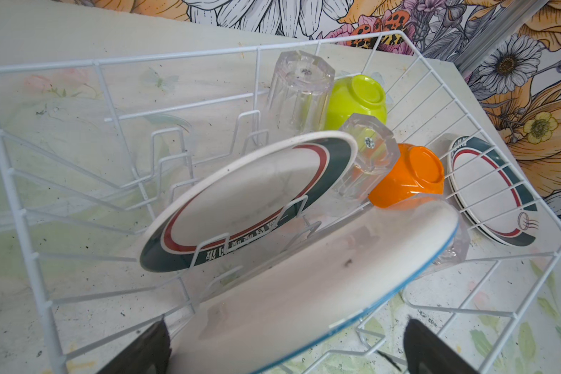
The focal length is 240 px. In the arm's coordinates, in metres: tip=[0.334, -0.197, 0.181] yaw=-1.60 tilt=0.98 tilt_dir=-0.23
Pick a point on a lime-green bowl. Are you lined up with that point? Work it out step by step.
Lime-green bowl: pixel (357, 95)
Going straight down, the gripper lands at: (286, 337)
Error right in the image ≈ 0.122 m
Error up in the image ≈ 0.263 m
Image right, in the arm's axes = (cos(yaw), sin(yaw)) = (cos(-1.60), sin(-1.60)) = (-0.029, -1.000)
Image up, in the arm's axes = (-sin(yaw), cos(yaw)) = (1.000, -0.029)
Move = error right * image right + error up * image up = 0.122 * (-0.029, -1.000) + 0.263 * (1.000, -0.029) = (0.259, -0.130) m
Target = tip + move = (0.334, -0.197) + (0.259, -0.130) = (0.593, -0.327) m
Distance to move = sqrt(0.259^2 + (-0.130)^2) = 0.290 m
Lined up (within 0.02 m)? 0.290 >= 0.02, so no
